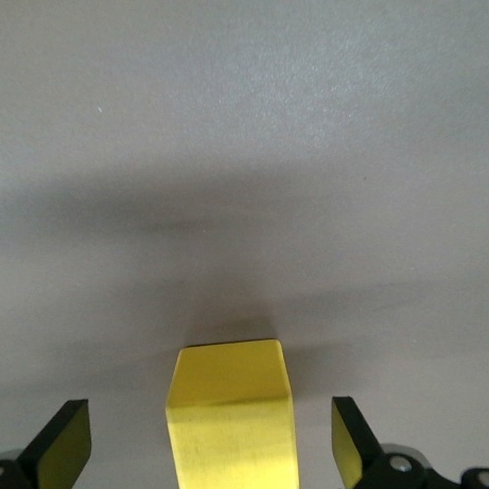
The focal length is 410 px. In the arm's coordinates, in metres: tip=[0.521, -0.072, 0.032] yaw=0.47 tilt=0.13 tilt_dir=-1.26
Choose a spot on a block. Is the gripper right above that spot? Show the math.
Block: at (233, 436)
Spot straight below the gripper: (211, 405)
Offset right in the picture ≈ 0.009 m
Offset up in the picture ≈ -0.011 m
Picture right, in the arm's axes = (cos(yaw), sin(yaw)) = (cos(0.47), sin(0.47)) = (0.892, 0.453)
Picture up, in the arm's axes = (-sin(yaw), cos(yaw)) = (-0.453, 0.892)
Move = offset right · picture right + offset up · picture up = 0.009 · (0.892, 0.453) + (-0.011) · (-0.453, 0.892) = (0.013, -0.006) m
Target = tip + move = (0.521, -0.072) + (0.013, -0.006) = (0.534, -0.078) m
Length of the move = √(0.013² + (-0.006)²) = 0.014 m
Lined up (within 0.02 m)? 0.014 < 0.02, so yes
